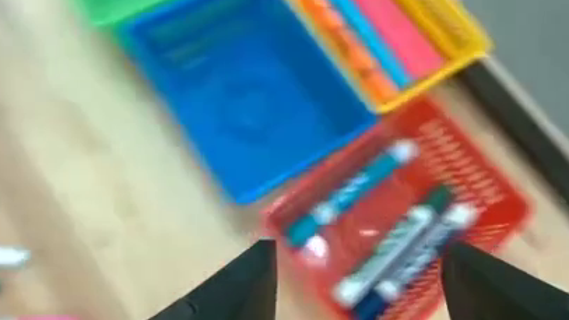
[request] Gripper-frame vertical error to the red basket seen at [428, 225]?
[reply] 3.7 inches down
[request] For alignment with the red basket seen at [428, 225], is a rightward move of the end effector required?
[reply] yes
